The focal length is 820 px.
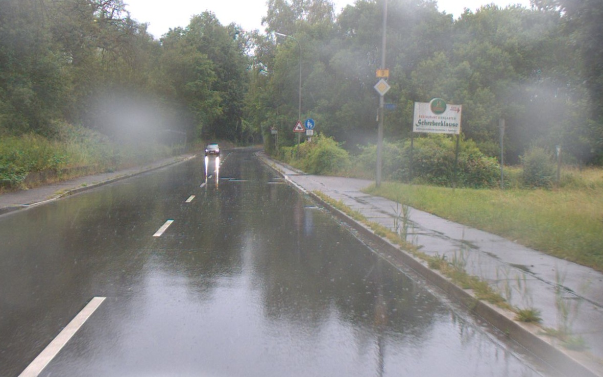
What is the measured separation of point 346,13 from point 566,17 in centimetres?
6419

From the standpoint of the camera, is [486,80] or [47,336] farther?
[486,80]

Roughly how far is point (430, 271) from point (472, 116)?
179 feet

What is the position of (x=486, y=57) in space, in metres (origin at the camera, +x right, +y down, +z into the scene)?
(14.85, -10.03, 66.77)

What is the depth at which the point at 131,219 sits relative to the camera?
5618cm

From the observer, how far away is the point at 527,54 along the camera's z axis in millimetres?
69584

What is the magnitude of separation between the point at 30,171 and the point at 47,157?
188cm

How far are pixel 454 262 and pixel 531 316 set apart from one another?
289cm

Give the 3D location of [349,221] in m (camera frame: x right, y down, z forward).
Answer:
(1.00, 0.67, 17.55)

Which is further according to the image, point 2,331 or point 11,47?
point 11,47

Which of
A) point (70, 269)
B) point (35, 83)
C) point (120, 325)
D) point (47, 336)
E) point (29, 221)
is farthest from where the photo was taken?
point (70, 269)

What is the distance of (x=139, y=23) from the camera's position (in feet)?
166

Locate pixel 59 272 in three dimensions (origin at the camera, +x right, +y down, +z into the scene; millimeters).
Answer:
(-9852, 3266, 33288)

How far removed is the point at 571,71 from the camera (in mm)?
11641

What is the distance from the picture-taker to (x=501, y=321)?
24.9 ft

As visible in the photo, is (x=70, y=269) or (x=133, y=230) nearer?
(x=70, y=269)

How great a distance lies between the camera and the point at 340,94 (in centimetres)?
7083

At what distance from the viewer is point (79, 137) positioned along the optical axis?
42462 mm

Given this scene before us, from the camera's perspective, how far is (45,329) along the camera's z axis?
6749 mm

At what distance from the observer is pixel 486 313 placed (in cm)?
801

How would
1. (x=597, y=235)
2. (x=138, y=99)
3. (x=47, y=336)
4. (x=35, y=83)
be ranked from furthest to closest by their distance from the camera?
(x=138, y=99) > (x=35, y=83) > (x=597, y=235) > (x=47, y=336)

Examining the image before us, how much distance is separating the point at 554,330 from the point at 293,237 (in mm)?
49913

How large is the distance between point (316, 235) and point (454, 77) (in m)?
21.2
